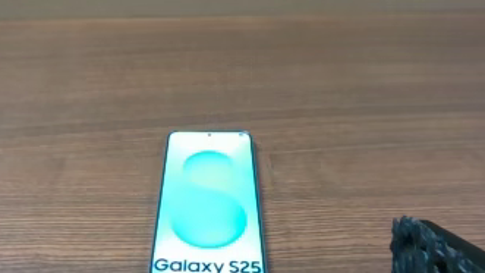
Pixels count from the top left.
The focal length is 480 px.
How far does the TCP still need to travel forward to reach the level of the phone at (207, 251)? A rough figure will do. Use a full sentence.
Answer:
The forward distance from the fingertips along the tool axis to the phone at (207, 251) is 14 cm.
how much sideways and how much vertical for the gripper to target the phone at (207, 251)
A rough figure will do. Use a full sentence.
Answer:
The alignment correction needed for the phone at (207, 251) in the end effector's frame is 2 cm to the right and 16 cm down.
